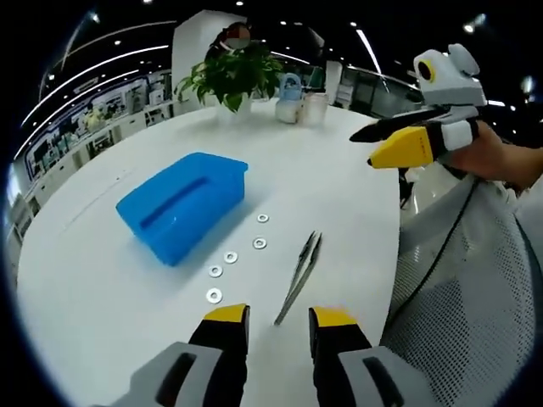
ok so the spot at pixel (145, 110) and the tweezers near (299, 271), which one is further away from the camera in this shot
Answer: spot at pixel (145, 110)
ok so the spot at pixel (200, 137) and the container near (182, 204), which one is further away from the camera in this shot
Answer: spot at pixel (200, 137)
ok so the spot at pixel (198, 175) and the spot at pixel (325, 225), which one is further away from the camera in this shot
Answer: spot at pixel (198, 175)
ok so the spot at pixel (175, 195) and the spot at pixel (379, 285), which one is further away from the camera in this shot
Answer: spot at pixel (175, 195)
ok so the spot at pixel (337, 97) and the washers near (232, 255), which one is further away from the camera in this shot
Answer: spot at pixel (337, 97)
